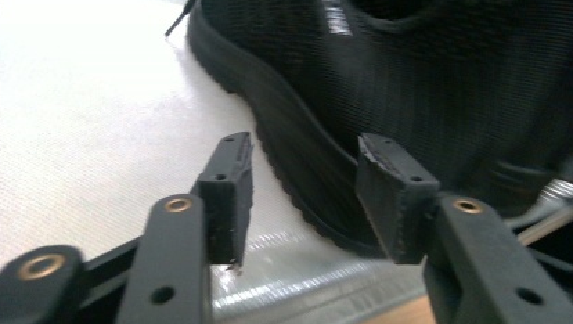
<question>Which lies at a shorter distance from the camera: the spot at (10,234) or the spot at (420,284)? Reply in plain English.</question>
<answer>The spot at (10,234) sits closer.</answer>
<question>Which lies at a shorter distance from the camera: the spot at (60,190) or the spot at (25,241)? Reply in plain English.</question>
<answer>The spot at (25,241) sits closer.</answer>
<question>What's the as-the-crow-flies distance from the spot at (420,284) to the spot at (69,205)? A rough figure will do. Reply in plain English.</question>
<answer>Looks like 40 centimeters.</answer>
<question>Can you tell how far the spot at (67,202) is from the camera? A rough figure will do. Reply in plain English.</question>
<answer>The depth is 29 centimeters.</answer>
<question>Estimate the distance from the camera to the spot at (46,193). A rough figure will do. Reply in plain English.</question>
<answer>That's 29 centimeters.</answer>
